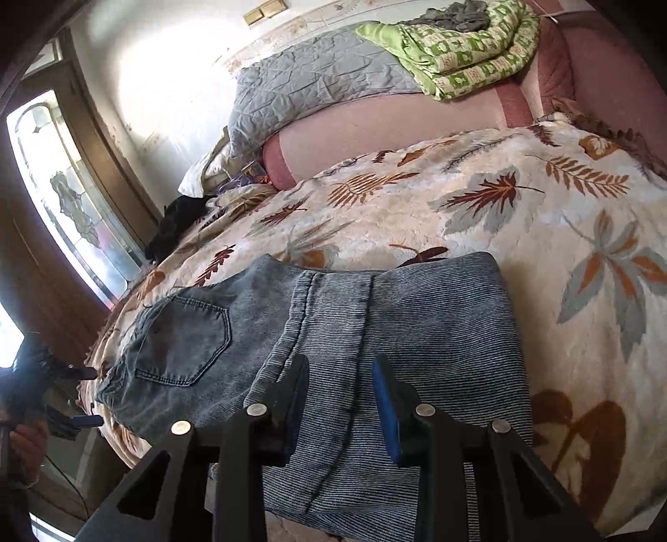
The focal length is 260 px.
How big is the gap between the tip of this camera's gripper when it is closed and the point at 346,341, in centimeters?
2.8

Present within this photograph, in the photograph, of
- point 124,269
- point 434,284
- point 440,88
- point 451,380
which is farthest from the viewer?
point 124,269

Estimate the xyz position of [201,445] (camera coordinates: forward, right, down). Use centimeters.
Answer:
(6.0, -4.2, 4.7)

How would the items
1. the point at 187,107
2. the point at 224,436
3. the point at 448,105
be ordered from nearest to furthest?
the point at 224,436
the point at 448,105
the point at 187,107

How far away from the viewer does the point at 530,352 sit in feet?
0.381

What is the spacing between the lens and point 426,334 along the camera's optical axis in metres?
0.140

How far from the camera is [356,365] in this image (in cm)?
14.3

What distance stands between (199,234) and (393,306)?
605 mm

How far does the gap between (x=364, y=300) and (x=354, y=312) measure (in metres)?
0.011

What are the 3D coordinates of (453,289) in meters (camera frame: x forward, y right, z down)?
(0.150, 0.073, -0.003)

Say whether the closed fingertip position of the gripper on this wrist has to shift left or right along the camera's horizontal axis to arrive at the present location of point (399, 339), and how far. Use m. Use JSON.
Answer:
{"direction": "right", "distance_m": 0.035}

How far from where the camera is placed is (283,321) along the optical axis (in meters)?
0.222

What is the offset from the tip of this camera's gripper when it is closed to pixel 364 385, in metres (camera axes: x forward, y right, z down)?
(0.004, 0.013, 0.014)

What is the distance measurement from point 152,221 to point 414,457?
1.524 metres

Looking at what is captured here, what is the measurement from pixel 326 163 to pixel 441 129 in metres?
0.319

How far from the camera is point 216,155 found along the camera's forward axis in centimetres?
71.3

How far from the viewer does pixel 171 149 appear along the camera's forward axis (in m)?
0.930

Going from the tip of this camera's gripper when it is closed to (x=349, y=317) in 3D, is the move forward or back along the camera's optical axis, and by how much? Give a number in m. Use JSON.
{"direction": "forward", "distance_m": 0.038}

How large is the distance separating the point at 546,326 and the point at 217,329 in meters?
0.281

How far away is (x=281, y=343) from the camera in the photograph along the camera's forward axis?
17.8 cm

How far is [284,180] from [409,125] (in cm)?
38.7

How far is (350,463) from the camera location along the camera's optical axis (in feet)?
0.342

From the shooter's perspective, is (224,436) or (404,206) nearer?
(224,436)

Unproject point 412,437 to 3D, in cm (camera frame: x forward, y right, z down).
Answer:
(6.7, 2.3, 4.4)

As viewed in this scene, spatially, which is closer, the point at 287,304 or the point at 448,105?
the point at 287,304

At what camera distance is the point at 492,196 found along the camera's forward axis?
9.46 inches

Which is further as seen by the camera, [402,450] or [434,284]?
[434,284]
